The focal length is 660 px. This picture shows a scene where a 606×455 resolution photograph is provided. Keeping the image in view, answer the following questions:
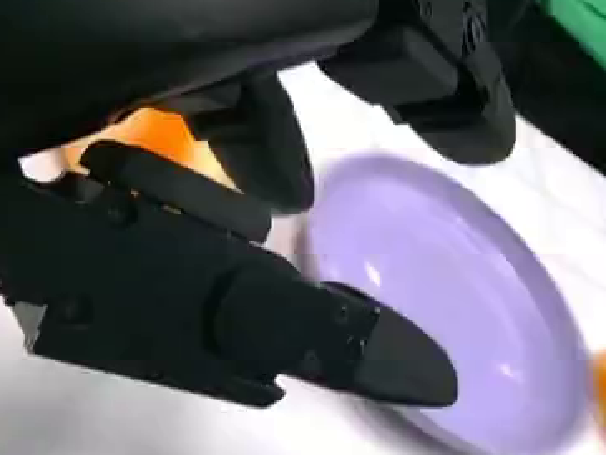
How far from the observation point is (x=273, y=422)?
0.270m

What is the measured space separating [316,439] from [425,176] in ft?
0.634

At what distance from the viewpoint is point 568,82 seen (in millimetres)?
782

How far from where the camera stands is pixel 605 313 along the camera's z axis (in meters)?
0.481

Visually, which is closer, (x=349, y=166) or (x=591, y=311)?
(x=349, y=166)

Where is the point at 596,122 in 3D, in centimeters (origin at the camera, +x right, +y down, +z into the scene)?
(38.3, -13.8, 80.9)

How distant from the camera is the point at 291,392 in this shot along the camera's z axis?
28.4 centimetres

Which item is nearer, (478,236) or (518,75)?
(478,236)

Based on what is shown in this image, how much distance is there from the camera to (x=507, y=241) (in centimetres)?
41.7

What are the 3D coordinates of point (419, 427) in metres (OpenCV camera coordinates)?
(0.055, 0.095, 0.308)

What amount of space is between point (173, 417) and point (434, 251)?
7.90 inches

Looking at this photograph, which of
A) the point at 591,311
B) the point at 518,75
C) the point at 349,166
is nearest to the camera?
the point at 349,166

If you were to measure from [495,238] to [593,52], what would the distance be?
46.1 centimetres

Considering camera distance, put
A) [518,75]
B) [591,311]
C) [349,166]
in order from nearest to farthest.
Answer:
[349,166] < [591,311] < [518,75]

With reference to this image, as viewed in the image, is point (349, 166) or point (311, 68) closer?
point (349, 166)

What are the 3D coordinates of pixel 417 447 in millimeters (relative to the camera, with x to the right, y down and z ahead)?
(53, 102, 301)

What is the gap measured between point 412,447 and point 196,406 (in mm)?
104

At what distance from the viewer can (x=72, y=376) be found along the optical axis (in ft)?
0.791

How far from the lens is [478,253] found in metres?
0.412

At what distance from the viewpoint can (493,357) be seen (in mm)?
367

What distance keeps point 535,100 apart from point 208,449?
691mm

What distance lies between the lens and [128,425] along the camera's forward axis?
240 mm

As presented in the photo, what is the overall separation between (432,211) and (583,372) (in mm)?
133
